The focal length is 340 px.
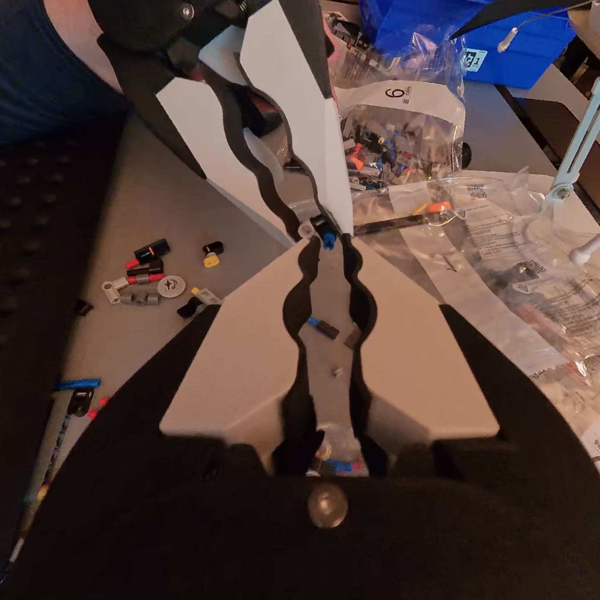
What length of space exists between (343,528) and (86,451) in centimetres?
4.7

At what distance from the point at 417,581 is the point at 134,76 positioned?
0.189m

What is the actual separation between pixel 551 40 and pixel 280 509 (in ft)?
2.143

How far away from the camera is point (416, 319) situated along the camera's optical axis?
0.087m

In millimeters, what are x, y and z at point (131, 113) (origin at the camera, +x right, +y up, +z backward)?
(-174, 198, -355)

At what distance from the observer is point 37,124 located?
0.281 metres

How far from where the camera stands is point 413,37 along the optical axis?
398 mm

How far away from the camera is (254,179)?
0.151 m

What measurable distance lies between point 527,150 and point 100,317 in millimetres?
516

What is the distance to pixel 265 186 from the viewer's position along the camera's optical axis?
157 millimetres

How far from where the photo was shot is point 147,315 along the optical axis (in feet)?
0.825

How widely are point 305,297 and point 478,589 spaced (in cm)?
7.7

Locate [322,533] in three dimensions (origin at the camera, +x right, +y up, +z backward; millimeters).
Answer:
(4, -32, -50)

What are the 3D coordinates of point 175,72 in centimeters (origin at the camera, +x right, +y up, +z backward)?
(-5.4, 10.2, -14.7)

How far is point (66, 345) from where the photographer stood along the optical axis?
229 mm

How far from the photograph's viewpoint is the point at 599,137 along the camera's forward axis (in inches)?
17.67

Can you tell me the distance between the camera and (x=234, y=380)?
0.076m
